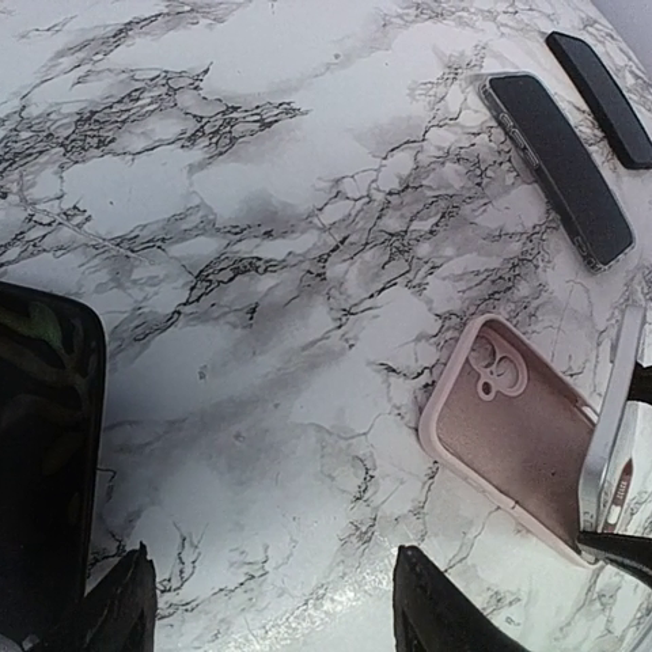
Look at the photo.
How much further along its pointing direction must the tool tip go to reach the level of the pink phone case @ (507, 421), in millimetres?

104 mm

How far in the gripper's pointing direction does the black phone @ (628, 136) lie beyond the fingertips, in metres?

0.277 m

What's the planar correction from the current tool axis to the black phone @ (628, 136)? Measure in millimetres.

Right by 315 mm; up by 125 mm

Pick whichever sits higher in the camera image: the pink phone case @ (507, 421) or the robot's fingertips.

The pink phone case @ (507, 421)

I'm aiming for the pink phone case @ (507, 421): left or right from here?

Right

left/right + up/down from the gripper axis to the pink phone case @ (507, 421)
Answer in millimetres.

Right by 115 mm; down by 36 mm

